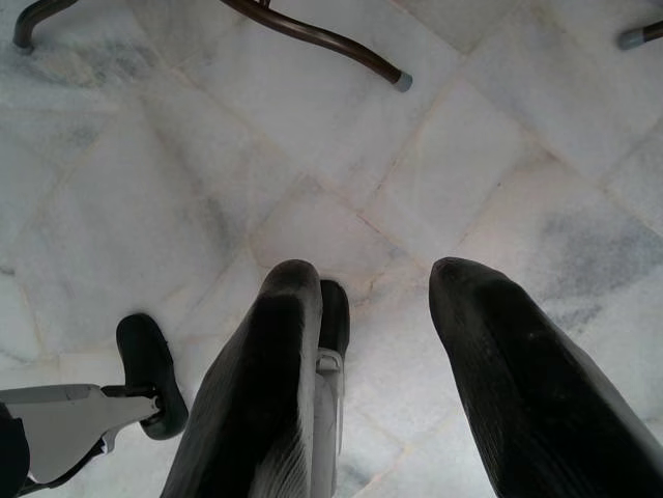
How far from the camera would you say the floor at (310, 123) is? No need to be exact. 64 cm.
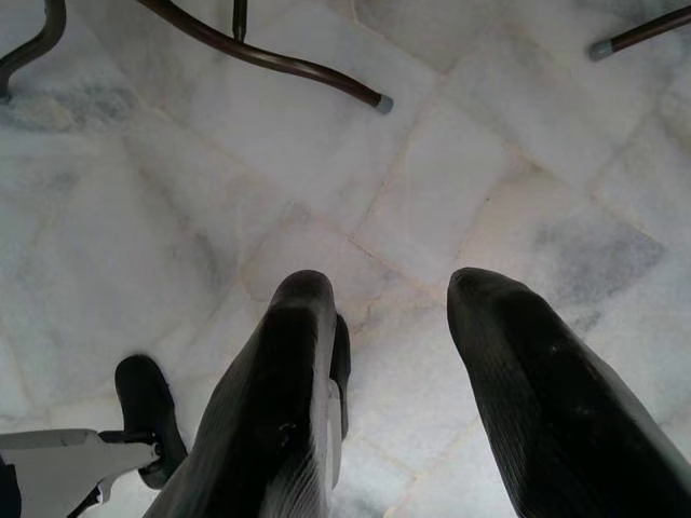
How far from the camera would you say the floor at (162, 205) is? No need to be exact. 67 cm.
